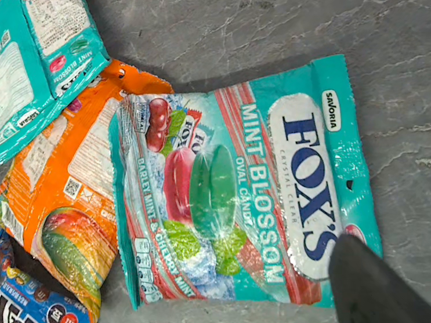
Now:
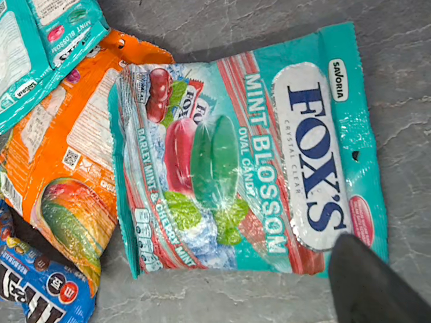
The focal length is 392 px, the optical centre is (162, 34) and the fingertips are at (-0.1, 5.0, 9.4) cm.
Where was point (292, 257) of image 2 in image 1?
[290, 287]
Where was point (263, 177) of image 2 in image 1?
[260, 207]
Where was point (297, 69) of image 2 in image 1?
[292, 100]
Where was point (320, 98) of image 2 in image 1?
[314, 128]
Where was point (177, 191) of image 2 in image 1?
[177, 221]
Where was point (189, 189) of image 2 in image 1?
[188, 219]
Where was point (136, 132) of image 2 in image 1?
[136, 161]
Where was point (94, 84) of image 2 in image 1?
[95, 113]
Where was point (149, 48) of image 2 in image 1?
[148, 78]
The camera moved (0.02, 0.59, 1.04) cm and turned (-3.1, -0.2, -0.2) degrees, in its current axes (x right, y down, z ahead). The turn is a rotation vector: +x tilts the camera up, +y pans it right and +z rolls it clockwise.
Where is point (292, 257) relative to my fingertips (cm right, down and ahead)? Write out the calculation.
Match in image 1: (290, 287)
Lens distortion: small
Corrected for the turn = (290, 287) rotated by (3.1, 0.2, 0.2) degrees = (287, 259)
Disparity in x = 287 − 292 = -5 px, too small to triangulate
Estimated depth ≈ 21.7 cm
Right of the camera ≈ 7.2 cm
Down from the camera ≈ 11.6 cm
Offset = (right, down, depth) − fingertips = (7.2, 11.6, 21.7) − (-0.1, 5.0, 9.4) = (7.3, 6.6, 12.3) cm
Would closing now pinch that exact spot? no
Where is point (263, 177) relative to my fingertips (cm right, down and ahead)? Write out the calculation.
Match in image 1: (260, 207)
Lens distortion: small
Corrected for the turn = (260, 207) rotated by (3.1, 0.2, 0.2) degrees = (259, 183)
Disparity in y = 183 − 177 = 6 px, too small to triangulate
Estimated depth ≈ 22.5 cm
Right of the camera ≈ 5.8 cm
Down from the camera ≈ 7.7 cm
Offset = (right, down, depth) − fingertips = (5.8, 7.7, 22.5) − (-0.1, 5.0, 9.4) = (5.9, 2.7, 13.1) cm
Would closing now pinch that exact spot? no
